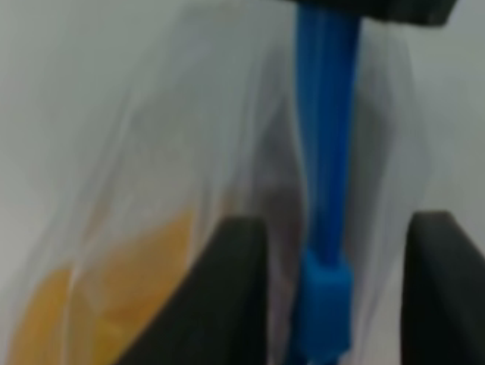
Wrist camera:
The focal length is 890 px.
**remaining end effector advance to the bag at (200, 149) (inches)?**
about 8.4 inches

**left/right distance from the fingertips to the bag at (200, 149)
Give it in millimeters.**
left: 48 millimeters

